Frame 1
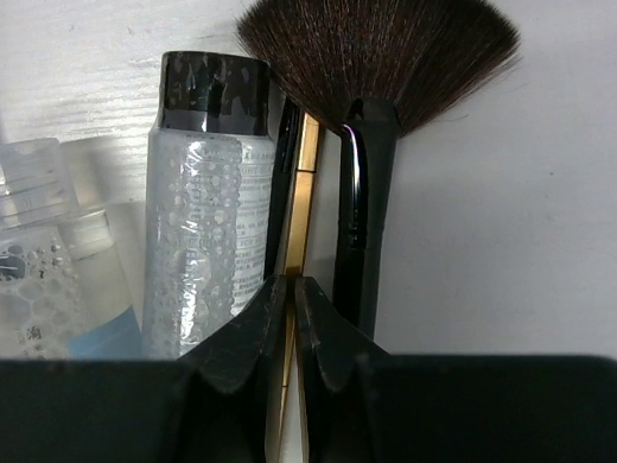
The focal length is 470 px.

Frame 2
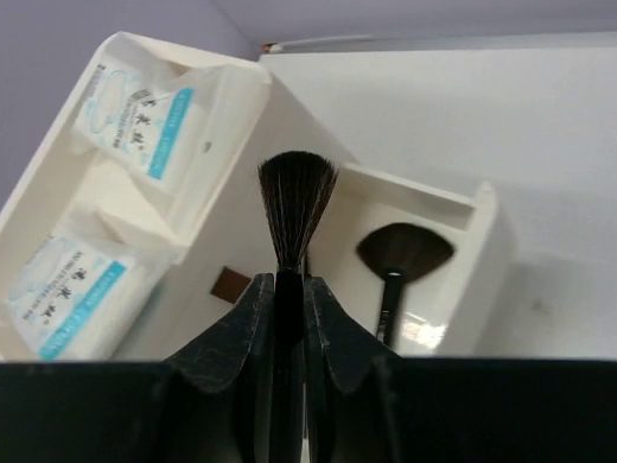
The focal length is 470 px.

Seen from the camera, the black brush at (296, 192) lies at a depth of 14.1 cm.
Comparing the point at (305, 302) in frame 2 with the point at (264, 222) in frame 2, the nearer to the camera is the point at (305, 302) in frame 2.
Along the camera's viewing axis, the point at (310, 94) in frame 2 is 64.2 cm out.
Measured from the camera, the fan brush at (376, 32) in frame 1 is 12.8 cm away.
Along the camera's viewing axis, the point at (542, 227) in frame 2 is 41.7 cm out.
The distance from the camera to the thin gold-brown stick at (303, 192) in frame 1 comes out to 14.2 cm.
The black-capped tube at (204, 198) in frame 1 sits 11.7 cm from the camera.
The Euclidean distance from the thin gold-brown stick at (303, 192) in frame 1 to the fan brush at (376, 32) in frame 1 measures 5.0 cm.
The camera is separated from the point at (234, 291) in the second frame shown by 30.6 cm.
